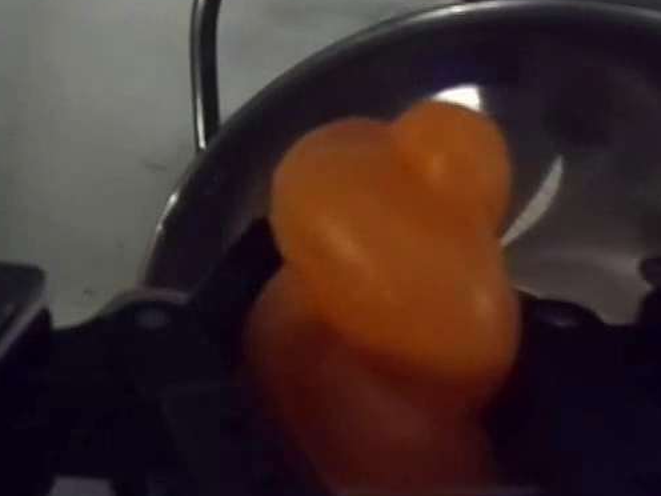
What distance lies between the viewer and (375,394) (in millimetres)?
122

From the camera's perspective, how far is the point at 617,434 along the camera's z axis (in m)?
0.105

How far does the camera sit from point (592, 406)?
0.358 ft

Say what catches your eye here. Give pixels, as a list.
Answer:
- lumpy orange toy [401,268]

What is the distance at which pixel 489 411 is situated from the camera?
4.96 inches

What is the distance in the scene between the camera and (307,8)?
22.8cm

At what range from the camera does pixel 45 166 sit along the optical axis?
241mm

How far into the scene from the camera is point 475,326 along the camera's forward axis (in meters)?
0.122

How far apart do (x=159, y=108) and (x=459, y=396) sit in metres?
0.137

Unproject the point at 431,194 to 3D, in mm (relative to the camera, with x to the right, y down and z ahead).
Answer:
(12, -7, 130)

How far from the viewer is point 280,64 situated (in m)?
0.234

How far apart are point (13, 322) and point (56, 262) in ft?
0.432

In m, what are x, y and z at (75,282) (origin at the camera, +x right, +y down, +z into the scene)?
(-0.066, 0.009, 0.249)

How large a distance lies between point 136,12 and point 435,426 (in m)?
0.146
